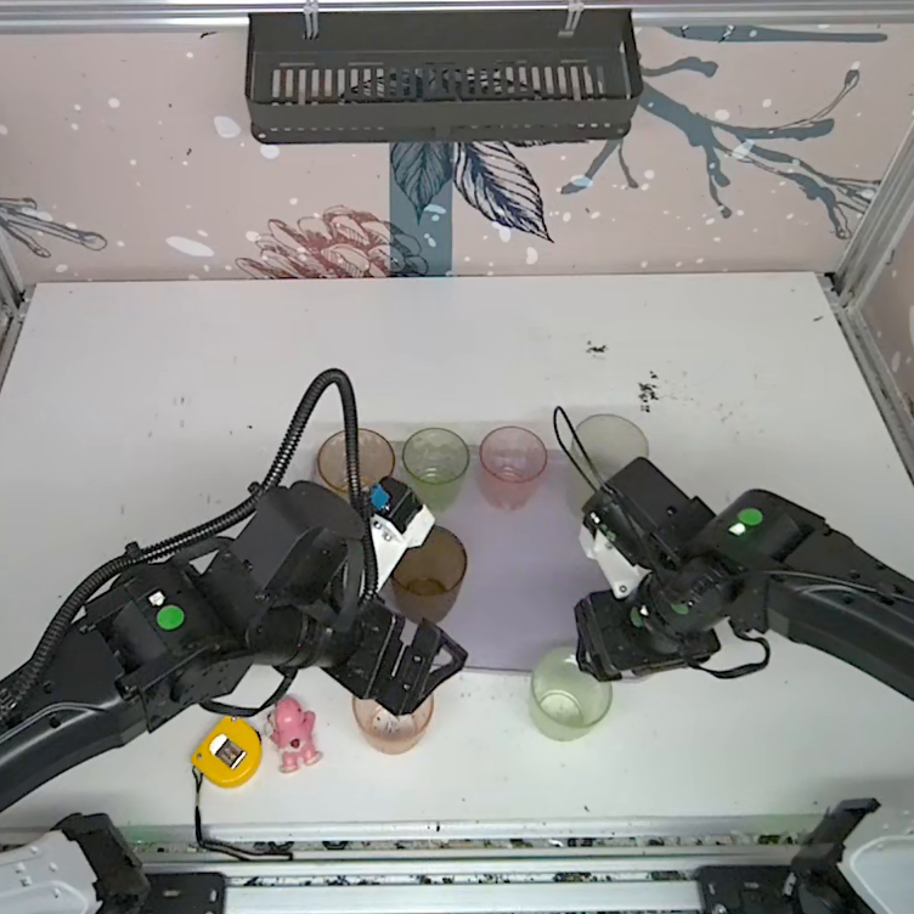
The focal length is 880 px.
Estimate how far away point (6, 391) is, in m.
1.119
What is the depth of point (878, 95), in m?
1.043
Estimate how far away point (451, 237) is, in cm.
122.2
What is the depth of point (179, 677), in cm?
49.7
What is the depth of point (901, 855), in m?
0.591
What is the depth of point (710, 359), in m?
1.146
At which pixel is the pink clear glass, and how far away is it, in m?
(513, 463), 1.034 m
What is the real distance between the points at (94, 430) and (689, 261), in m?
0.841
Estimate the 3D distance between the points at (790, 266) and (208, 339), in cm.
81.9
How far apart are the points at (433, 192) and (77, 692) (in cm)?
83.0
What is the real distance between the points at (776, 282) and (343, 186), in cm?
61.7
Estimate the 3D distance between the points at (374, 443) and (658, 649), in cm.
37.5
